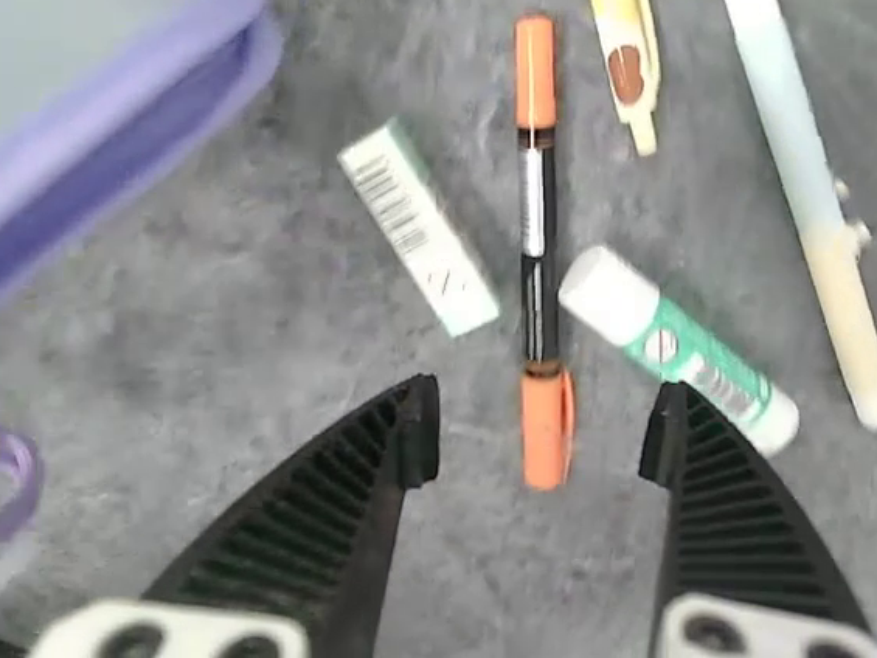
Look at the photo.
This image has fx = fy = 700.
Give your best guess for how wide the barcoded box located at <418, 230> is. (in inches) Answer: about 0.7in
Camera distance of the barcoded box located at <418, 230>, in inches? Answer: about 7.7in
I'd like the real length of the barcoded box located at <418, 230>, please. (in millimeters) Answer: about 62mm
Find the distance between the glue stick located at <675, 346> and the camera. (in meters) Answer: about 0.208m
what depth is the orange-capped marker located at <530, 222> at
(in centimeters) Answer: about 20.8cm
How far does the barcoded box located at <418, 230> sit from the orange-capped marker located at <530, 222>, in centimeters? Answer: about 3.4cm
